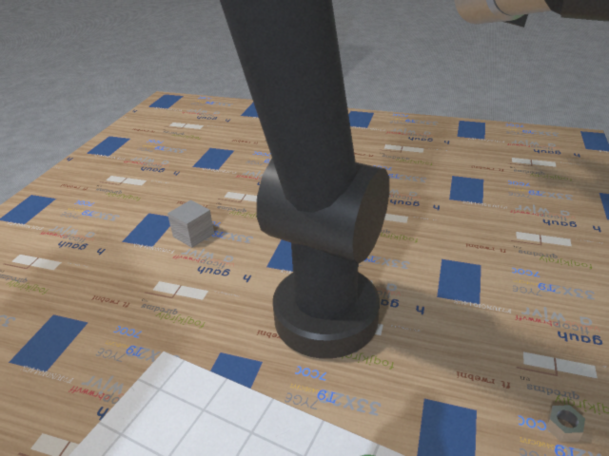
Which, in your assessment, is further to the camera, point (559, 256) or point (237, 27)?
point (559, 256)

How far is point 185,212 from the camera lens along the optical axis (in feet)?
2.121

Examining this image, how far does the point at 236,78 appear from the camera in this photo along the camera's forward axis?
9.344 ft

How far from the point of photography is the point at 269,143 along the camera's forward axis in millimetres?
368

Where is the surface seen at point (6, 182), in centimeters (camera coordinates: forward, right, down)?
(199.5, -118.3, -17.9)

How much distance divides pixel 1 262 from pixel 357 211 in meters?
0.494

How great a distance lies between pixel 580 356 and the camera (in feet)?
1.610

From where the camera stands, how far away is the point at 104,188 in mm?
775

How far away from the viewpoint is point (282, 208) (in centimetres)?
42.4

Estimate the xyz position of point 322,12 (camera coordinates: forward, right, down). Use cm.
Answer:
(28.8, 1.0, -12.3)

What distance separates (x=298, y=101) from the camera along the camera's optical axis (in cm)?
32.0

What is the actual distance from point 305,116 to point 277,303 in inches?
9.44

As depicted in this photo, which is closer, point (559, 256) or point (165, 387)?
point (165, 387)

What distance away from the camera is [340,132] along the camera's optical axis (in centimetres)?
35.8

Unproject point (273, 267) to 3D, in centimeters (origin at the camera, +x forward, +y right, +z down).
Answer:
(61.3, -3.8, 4.8)

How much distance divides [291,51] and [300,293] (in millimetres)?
258

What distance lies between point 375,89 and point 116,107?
133.8 centimetres

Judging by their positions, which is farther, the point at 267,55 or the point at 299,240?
the point at 299,240

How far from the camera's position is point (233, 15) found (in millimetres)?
282

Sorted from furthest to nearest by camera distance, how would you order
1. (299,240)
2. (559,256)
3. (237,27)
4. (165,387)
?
(559,256) → (165,387) → (299,240) → (237,27)

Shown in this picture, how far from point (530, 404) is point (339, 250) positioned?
22.5 centimetres

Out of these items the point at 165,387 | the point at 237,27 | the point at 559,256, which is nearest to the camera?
the point at 237,27

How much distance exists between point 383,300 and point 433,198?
0.225 meters
